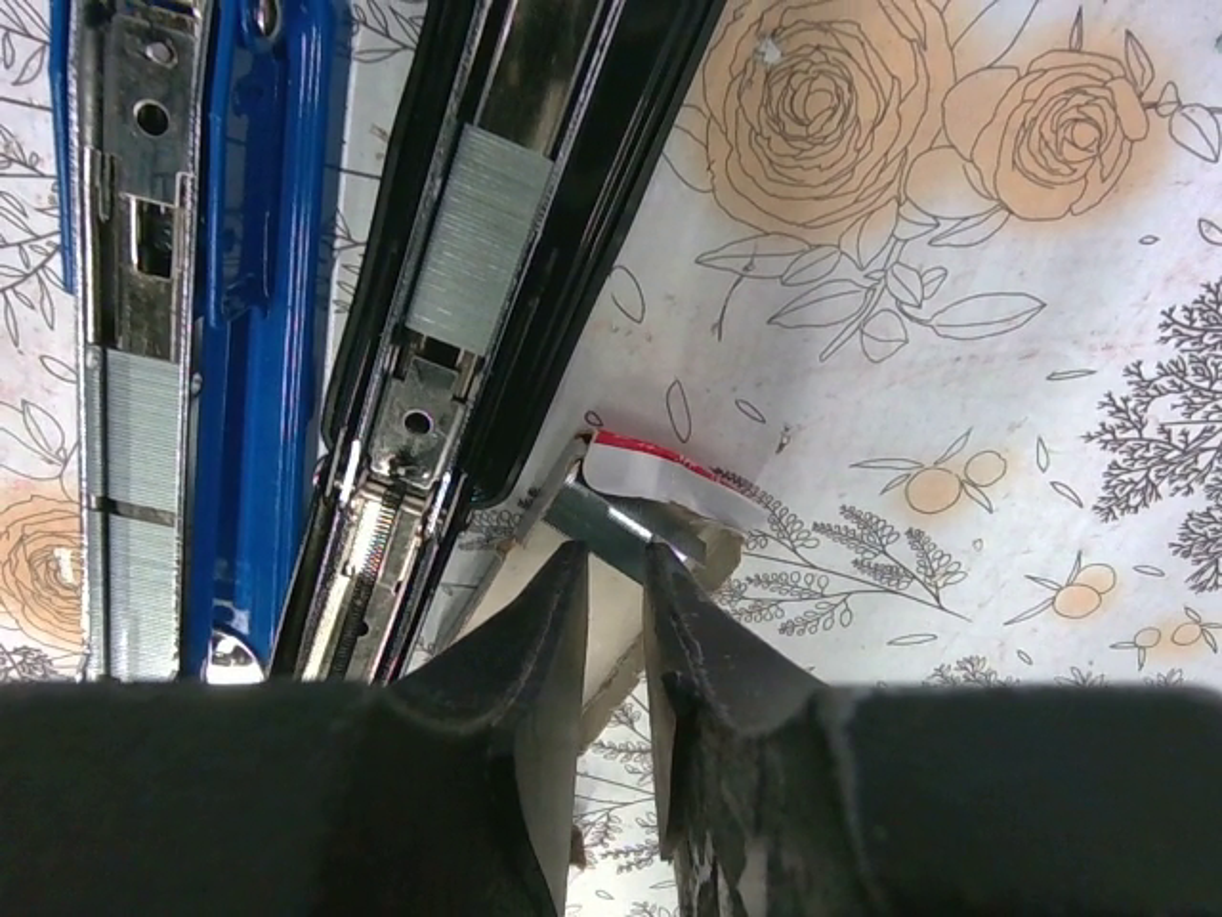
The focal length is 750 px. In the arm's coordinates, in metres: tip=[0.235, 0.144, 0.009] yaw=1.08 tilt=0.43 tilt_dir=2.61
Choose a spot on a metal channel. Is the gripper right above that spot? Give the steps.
Metal channel: pixel (138, 52)
Spot straight below the gripper: (614, 549)
Offset right in the image: about -0.057 m
Offset up in the image: about 0.088 m
Image right, in the arm's axes = (cos(yaw), sin(yaw)) = (cos(1.08), sin(1.08)) = (0.471, 0.882)
Image up, in the arm's axes = (-sin(yaw), cos(yaw)) = (-0.882, 0.471)
Move = offset right * image right + offset up * image up = -0.057 * (0.471, 0.882) + 0.088 * (-0.882, 0.471) = (-0.104, -0.009) m
New position = tip + move = (0.235, 0.144) + (-0.104, -0.009) = (0.131, 0.135) m
Distance to move = sqrt((-0.104)^2 + (-0.009)^2) = 0.104 m
Lined up (within 0.02 m)? 0.104 >= 0.02, so no
